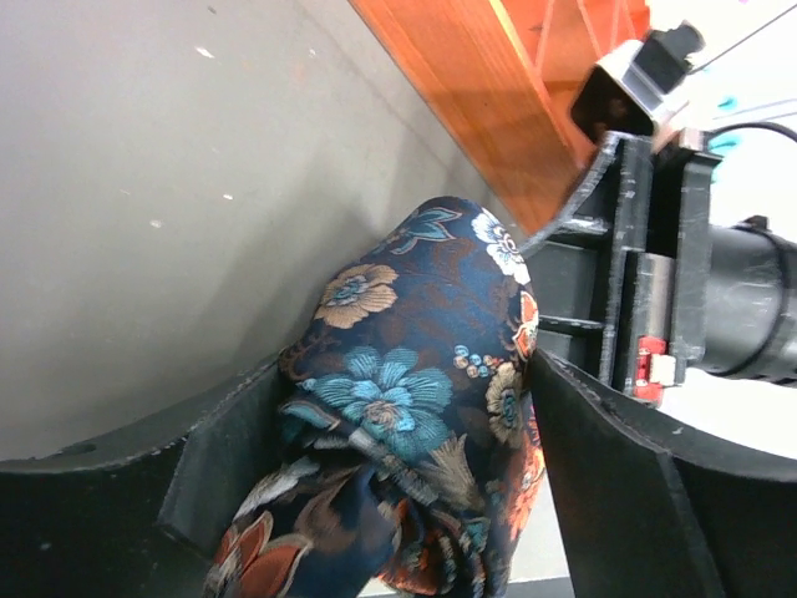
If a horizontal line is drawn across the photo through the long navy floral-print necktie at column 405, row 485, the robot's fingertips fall above it.
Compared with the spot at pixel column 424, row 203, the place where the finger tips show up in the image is lower.
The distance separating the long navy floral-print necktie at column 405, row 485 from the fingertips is 5.1 cm.
